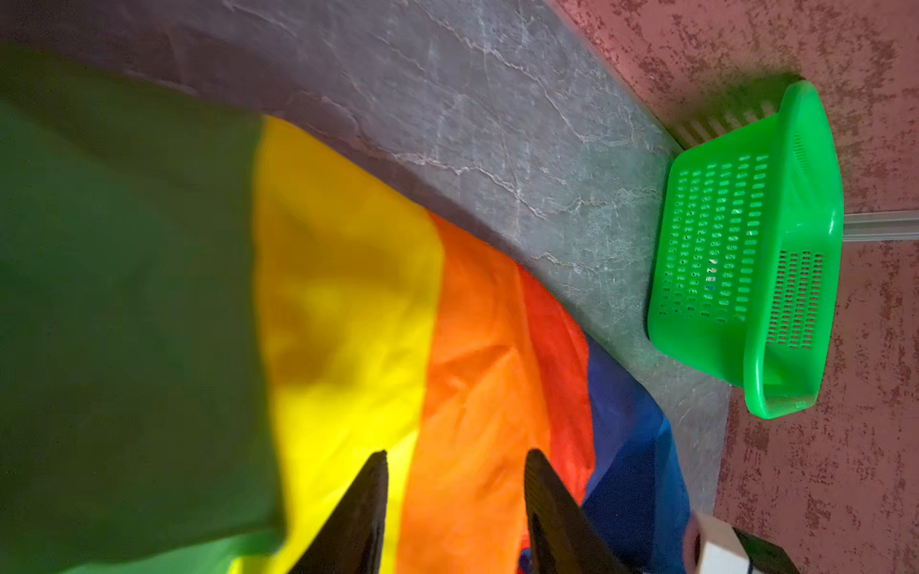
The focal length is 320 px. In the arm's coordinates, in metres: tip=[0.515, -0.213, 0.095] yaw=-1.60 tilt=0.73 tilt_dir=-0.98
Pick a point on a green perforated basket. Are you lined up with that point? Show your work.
Green perforated basket: pixel (742, 307)
Going straight down, the gripper lands at: (392, 418)
Gap right in the image: about 0.275 m
Gap up in the image: about 0.022 m
Image right, in the arm's axes = (cos(yaw), sin(yaw)) = (cos(-1.60), sin(-1.60)) = (-0.029, -1.000)
Image up, in the arm's axes = (-sin(yaw), cos(yaw)) = (1.000, -0.029)
Move = gap right * image right + gap up * image up = 0.275 * (-0.029, -1.000) + 0.022 * (1.000, -0.029) = (0.014, -0.276) m
Target = tip + move = (0.515, -0.213) + (0.014, -0.276) = (0.529, -0.489) m
Length of the move = sqrt(0.014^2 + (-0.276)^2) = 0.276 m
Lined up (within 0.02 m)? 0.276 >= 0.02, so no
